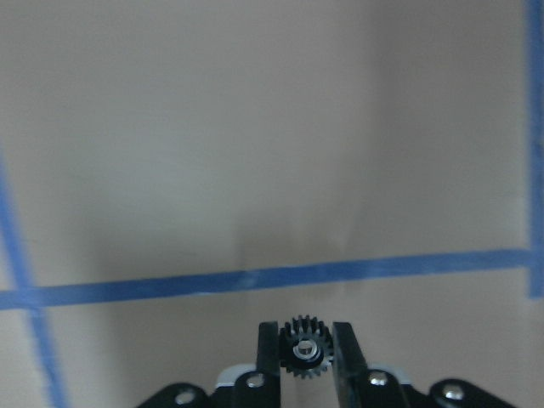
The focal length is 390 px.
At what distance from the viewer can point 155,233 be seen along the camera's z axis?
7.42 inches

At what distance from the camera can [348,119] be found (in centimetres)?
18.0

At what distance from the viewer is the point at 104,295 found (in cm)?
19.4

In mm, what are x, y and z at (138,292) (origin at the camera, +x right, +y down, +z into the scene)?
(-67, 43, 194)

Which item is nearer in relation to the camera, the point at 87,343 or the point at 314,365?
the point at 314,365

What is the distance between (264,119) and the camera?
17.9 centimetres

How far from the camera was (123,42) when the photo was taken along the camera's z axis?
0.171 m

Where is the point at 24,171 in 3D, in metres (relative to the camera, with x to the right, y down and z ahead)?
(-0.115, -0.016, 0.181)

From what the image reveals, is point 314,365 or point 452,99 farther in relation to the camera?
point 452,99

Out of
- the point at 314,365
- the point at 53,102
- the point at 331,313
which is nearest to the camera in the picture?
the point at 314,365

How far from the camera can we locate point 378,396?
10.5 cm

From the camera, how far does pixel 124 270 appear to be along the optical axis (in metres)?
0.192

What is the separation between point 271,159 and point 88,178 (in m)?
0.085

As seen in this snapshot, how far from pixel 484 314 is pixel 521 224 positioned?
0.049 metres

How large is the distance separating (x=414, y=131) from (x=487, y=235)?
6.4 cm

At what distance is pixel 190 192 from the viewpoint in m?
0.185

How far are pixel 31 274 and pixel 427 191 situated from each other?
7.68 inches

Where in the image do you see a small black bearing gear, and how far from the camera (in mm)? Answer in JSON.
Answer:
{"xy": [304, 352], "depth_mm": 138}
